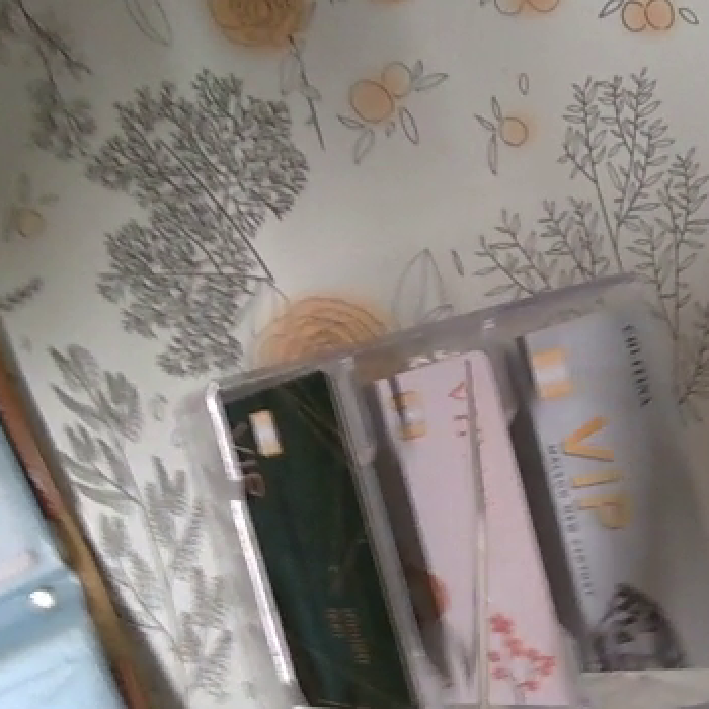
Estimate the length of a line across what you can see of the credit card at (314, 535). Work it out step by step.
Real span ≈ 8.4 cm
Edges: (275, 388), (360, 707)
Apparent span = √((360 − 275)² + (707 − 388)²) = 330 px
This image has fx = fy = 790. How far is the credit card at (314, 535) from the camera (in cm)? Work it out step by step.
Distance from the camera = focal length × real span ÷ apparent span = 790 × 8.4 ÷ 330 = 20.1 cm
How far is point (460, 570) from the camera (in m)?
0.195
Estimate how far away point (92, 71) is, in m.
0.220
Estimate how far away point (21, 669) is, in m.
0.210
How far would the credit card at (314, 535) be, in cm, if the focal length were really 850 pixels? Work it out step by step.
Distance from the camera = focal length × real span ÷ apparent span = 850 × 8.4 ÷ 330 = 21.6 cm
